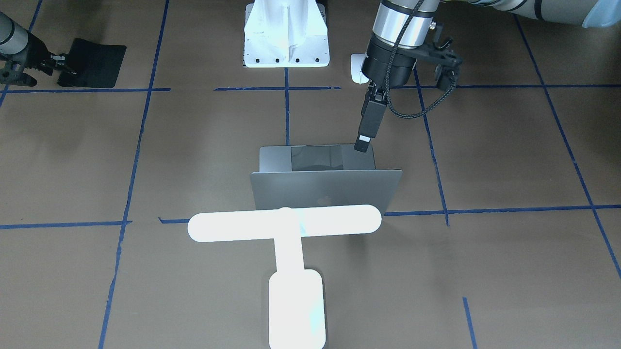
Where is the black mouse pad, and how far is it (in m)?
(88, 64), 0.997 m
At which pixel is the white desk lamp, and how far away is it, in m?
(296, 316), 0.424 m
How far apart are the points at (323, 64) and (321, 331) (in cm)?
74.7
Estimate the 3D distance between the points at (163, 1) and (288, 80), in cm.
53.6
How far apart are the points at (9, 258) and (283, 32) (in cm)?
88.5
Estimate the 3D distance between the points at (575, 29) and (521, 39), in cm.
20.4
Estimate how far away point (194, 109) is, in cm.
95.6
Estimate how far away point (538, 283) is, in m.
0.80
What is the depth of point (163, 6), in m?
1.11
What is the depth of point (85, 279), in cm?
75.6
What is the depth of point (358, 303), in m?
0.76
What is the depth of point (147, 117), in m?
0.93
